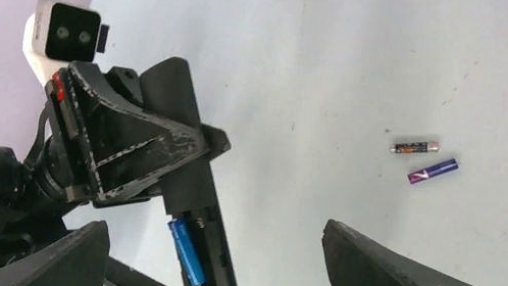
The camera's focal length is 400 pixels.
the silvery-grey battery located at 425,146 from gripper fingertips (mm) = 309
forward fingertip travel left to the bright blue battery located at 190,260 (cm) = 4
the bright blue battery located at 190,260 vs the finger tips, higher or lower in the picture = lower
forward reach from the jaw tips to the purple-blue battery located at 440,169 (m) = 0.16
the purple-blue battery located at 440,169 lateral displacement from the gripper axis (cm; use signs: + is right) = 21
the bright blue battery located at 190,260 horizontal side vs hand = left
